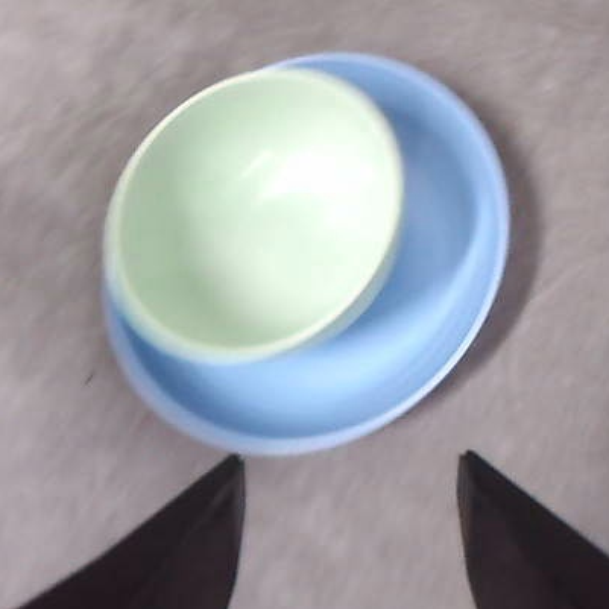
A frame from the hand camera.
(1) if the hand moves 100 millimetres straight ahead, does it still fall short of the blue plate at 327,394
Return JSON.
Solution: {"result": true}
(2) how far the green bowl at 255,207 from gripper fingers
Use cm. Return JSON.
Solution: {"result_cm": 25.2}
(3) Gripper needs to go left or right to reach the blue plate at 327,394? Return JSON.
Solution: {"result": "left"}
